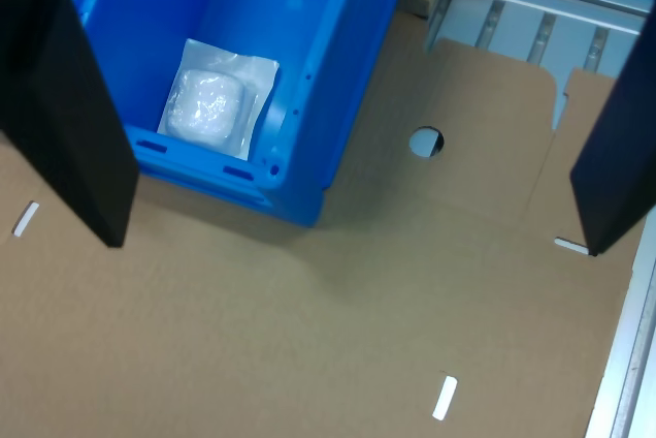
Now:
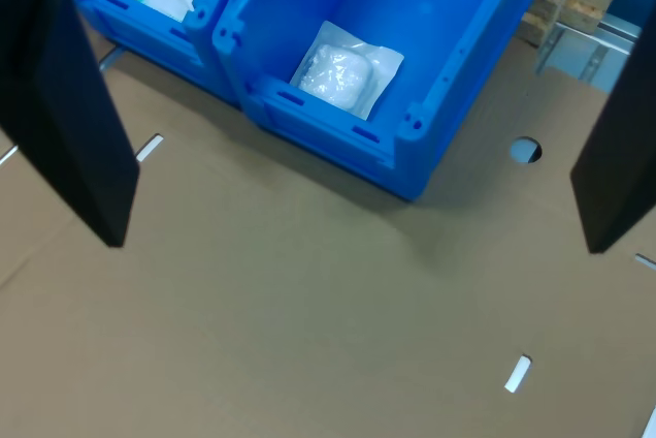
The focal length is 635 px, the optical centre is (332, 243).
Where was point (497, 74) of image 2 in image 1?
[387, 60]
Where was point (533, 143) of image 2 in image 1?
[434, 131]
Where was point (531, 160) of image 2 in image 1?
[433, 153]
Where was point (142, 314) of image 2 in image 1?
[44, 407]
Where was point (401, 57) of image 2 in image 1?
[276, 64]
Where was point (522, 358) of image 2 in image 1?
[447, 380]
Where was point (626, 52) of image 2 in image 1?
[523, 2]
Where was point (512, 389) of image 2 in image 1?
[440, 417]
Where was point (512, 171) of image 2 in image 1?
[414, 170]
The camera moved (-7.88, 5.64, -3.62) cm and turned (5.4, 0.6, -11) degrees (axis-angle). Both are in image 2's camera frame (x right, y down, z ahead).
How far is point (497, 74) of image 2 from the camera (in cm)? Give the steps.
Match in image 1: (387, 60)
Lens distortion: small
Without the rotation = (387, 60) rotated by (-5.4, -0.6, 11) degrees = (407, 136)
Shift in x = 407 - 497 = -90 px
Pixels from centre = 407 - 332 = 75 px
Depth = (focal length * move right - pixels from centre * move ahead) / shift = (635 * (-7.88) - 75 * (-3.62)) / (-90) = (-5003.8 - (-271.5)) / (-90) = -4732.3 / (-90) = 52.6 cm
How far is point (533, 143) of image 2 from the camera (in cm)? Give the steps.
Match in image 1: (434, 131)
Lens distortion: small
Without the rotation = (434, 131) rotated by (-5.4, -0.6, 11) degrees = (440, 212)
Shift in x = 440 - 533 = -93 px
Pixels from centre = 440 - 332 = 108 px
Depth = (focal length * move right - pixels from centre * move ahead) / shift = (635 * (-7.88) - 108 * (-3.62)) / (-93) = (-5003.8 - (-390.96)) / (-93) = -4612.84 / (-93) = 49.6 cm
